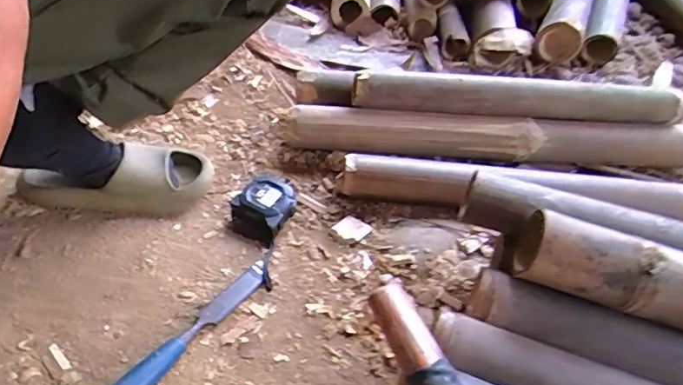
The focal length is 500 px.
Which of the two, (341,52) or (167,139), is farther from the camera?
(341,52)

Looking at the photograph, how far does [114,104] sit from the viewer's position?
514 mm

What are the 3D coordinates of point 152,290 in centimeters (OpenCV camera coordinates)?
(-20.2, 10.5, 51.6)

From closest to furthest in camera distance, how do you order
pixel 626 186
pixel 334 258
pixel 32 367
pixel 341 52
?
pixel 32 367 < pixel 334 258 < pixel 626 186 < pixel 341 52

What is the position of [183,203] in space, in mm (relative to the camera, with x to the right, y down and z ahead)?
(-194, 14, 600)

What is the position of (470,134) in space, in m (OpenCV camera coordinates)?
(0.179, -0.080, 0.730)

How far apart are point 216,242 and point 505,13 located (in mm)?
723

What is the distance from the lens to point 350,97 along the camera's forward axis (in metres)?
0.736

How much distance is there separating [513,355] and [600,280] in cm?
9.9

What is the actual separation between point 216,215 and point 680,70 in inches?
37.02

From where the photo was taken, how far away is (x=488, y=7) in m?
1.050

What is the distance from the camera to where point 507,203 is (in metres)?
0.510

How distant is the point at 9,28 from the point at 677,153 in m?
0.831

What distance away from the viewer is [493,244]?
24.69 inches

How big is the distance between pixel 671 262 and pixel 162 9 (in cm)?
48.6

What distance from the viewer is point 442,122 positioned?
0.726 meters

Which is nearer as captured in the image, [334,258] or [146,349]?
[146,349]

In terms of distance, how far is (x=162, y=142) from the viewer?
71.7cm

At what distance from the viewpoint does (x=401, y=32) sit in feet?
3.304

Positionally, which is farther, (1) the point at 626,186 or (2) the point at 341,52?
(2) the point at 341,52

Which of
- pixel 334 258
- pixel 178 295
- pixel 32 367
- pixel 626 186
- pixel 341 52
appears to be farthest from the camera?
pixel 341 52

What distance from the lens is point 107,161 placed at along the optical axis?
22.88 inches

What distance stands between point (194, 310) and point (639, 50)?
99.9 centimetres
